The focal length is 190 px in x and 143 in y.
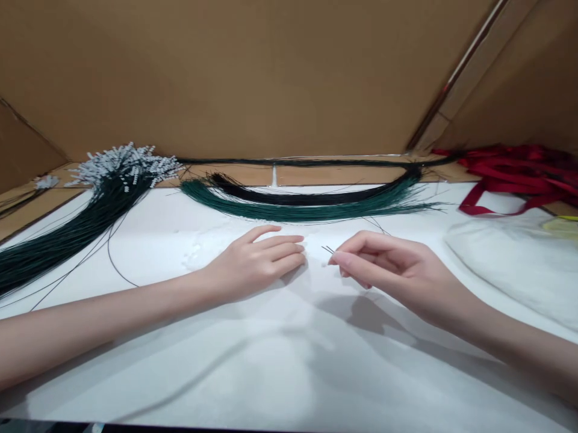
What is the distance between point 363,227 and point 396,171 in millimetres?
248

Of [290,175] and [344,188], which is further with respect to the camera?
[290,175]

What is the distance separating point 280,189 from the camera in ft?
1.28

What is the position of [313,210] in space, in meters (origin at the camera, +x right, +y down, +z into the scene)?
(0.042, -0.013, 0.337)

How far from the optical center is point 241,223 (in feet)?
1.02

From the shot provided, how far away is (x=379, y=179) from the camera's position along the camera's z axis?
428 millimetres

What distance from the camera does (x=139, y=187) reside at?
0.38 meters

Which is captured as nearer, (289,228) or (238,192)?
(289,228)

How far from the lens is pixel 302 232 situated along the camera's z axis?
29.5 cm

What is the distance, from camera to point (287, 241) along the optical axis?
224 mm

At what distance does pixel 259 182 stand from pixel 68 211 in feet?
1.22

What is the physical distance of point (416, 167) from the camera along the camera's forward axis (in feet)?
1.49

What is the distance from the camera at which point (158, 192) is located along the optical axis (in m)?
0.38

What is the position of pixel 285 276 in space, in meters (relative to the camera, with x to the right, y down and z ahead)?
(-0.005, 0.101, 0.236)

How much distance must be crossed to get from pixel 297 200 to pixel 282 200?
28 millimetres

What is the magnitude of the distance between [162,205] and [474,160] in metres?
0.68

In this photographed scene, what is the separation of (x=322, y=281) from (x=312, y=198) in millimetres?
202

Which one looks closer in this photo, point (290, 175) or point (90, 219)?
point (90, 219)

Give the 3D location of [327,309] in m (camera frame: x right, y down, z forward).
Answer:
(0.041, 0.133, 0.205)

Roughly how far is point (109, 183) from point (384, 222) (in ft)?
1.72

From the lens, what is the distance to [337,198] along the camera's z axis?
1.217 feet
